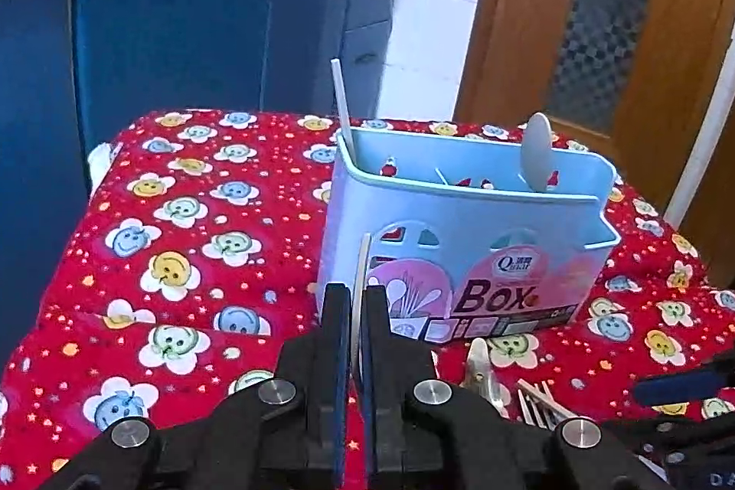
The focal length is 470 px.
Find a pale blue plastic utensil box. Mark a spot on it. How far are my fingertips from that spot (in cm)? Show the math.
Where the fingertips would meet: at (358, 299), depth ≈ 13.1 cm
Pale blue plastic utensil box: at (465, 261), depth ≈ 24.7 cm
Ahead = object depth - fingertip depth = 24.7 - 13.1 = 11.6 cm
Right of the fingertips ≈ 5.7 cm
Down from the fingertips ≈ 1.1 cm
Total distance = √(ahead² + right² + down²) = √(11.6² + 5.7² + 1.1²) = 13.0 cm
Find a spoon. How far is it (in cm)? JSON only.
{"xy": [537, 137], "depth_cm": 26.6}
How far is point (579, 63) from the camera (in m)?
1.412
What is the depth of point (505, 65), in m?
1.502
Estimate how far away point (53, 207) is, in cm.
58.2
